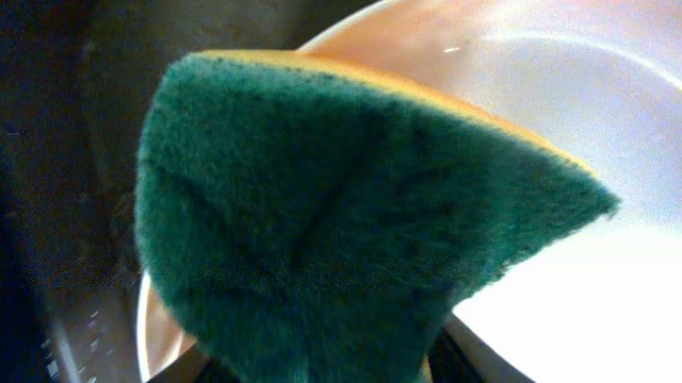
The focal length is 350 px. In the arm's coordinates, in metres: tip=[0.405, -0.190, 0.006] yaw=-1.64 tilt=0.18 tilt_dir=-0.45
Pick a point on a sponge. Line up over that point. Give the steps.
Sponge: pixel (341, 214)
Spot straight below the gripper: (336, 290)
Error right in the picture: about 0.000 m
Error up in the picture: about 0.034 m
Picture right, in the arm's axes = (cos(yaw), sin(yaw)) = (cos(-1.64), sin(-1.64)) = (-0.069, -0.998)
Picture up, in the arm's axes = (-sin(yaw), cos(yaw)) = (0.998, -0.069)
Move = error right * picture right + error up * picture up = 0.000 * (-0.069, -0.998) + 0.034 * (0.998, -0.069) = (0.034, -0.002) m
Goal = tip + move = (0.405, -0.190) + (0.034, -0.002) = (0.439, -0.192) m
Distance to move = sqrt(0.034^2 + (-0.002)^2) = 0.034 m
Lined up already (within 0.02 m)? 0.034 >= 0.02, so no
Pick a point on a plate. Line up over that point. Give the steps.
Plate: pixel (607, 139)
Spot straight below the gripper: (336, 290)
Error right in the picture: about 0.078 m
Error up in the picture: about 0.047 m
Picture right, in the arm's axes = (cos(yaw), sin(yaw)) = (cos(-1.64), sin(-1.64)) = (-0.069, -0.998)
Picture up, in the arm's axes = (-sin(yaw), cos(yaw)) = (0.998, -0.069)
Move = error right * picture right + error up * picture up = 0.078 * (-0.069, -0.998) + 0.047 * (0.998, -0.069) = (0.042, -0.081) m
Goal = tip + move = (0.405, -0.190) + (0.042, -0.081) = (0.447, -0.271) m
Distance to move = sqrt(0.042^2 + (-0.081)^2) = 0.091 m
Lined up already (within 0.02 m)? 0.091 >= 0.02, so no
